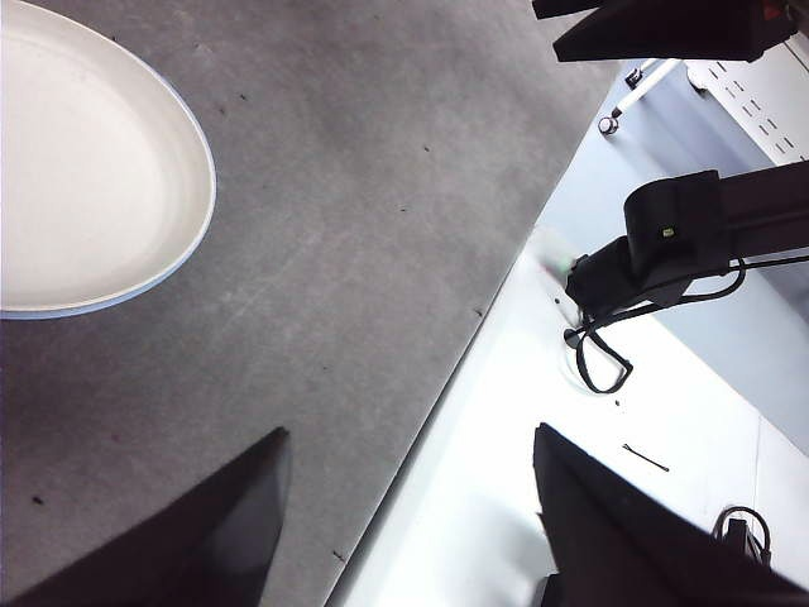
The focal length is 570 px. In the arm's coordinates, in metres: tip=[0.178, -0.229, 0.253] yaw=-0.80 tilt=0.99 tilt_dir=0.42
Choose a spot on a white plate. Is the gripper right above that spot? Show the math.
White plate: pixel (89, 166)
Where the gripper would land: (213, 568)
Offset right in the image ≈ -0.111 m
Offset up in the image ≈ 0.208 m
Image right, in the arm's axes = (cos(yaw), sin(yaw)) = (cos(-0.80), sin(-0.80)) = (0.697, -0.717)
Image up, in the arm's axes = (-sin(yaw), cos(yaw)) = (0.717, 0.697)
Move = offset right × image right + offset up × image up = -0.111 × (0.697, -0.717) + 0.208 × (0.717, 0.697) = (0.072, 0.225) m
Target = tip + move = (0.178, -0.229) + (0.072, 0.225) = (0.250, -0.004) m
Distance to move = √(0.072² + 0.225²) = 0.236 m
Lined up (within 0.02 m)? 0.236 ≥ 0.02, so no
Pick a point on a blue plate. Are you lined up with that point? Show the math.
Blue plate: pixel (178, 259)
Where the gripper would land: (213, 568)
Offset right in the image ≈ -0.053 m
Offset up in the image ≈ 0.139 m
Image right, in the arm's axes = (cos(yaw), sin(yaw)) = (cos(-0.80), sin(-0.80)) = (0.697, -0.717)
Image up, in the arm's axes = (-sin(yaw), cos(yaw)) = (0.717, 0.697)
Move = offset right × image right + offset up × image up = -0.053 × (0.697, -0.717) + 0.139 × (0.717, 0.697) = (0.063, 0.135) m
Target = tip + move = (0.178, -0.229) + (0.063, 0.135) = (0.241, -0.094) m
Distance to move = √(0.063² + 0.135²) = 0.149 m
Lined up (within 0.02 m)? 0.149 ≥ 0.02, so no
